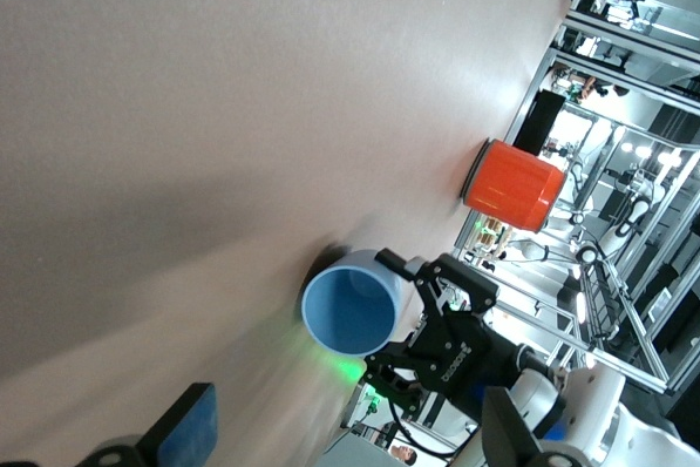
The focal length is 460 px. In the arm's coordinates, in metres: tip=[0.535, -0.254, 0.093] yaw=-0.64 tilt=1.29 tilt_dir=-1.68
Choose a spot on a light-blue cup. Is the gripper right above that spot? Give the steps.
Light-blue cup: pixel (353, 299)
Spot straight below the gripper: (141, 289)
Error right in the image ≈ 0.118 m
Error up in the image ≈ -0.252 m
Image right, in the arm's axes = (cos(yaw), sin(yaw)) = (cos(-0.64), sin(-0.64)) = (0.802, -0.597)
Image up, in the arm's axes = (-sin(yaw), cos(yaw)) = (0.597, 0.802)
Move = error right × image right + error up × image up = 0.118 × (0.802, -0.597) + (-0.252) × (0.597, 0.802) = (-0.056, -0.273) m
New position = tip + move = (0.535, -0.254) + (-0.056, -0.273) = (0.479, -0.527) m
Distance to move = √((-0.056)² + (-0.273)²) = 0.279 m
Lined up (within 0.02 m)? 0.279 ≥ 0.02, so no
